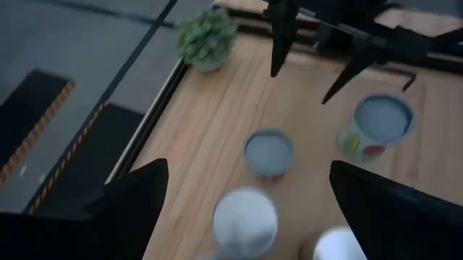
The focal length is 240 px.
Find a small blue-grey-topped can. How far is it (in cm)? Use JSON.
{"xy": [383, 123], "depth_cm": 27.8}
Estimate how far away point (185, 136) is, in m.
0.55
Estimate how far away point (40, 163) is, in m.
1.56
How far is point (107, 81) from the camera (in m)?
1.80
